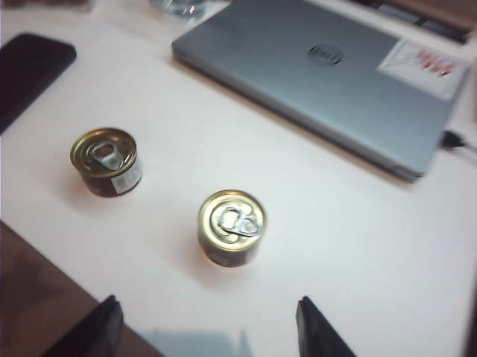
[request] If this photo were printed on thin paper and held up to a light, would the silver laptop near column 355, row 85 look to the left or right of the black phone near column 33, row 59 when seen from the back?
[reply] Left.
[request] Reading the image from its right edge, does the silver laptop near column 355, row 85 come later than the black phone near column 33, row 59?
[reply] No.
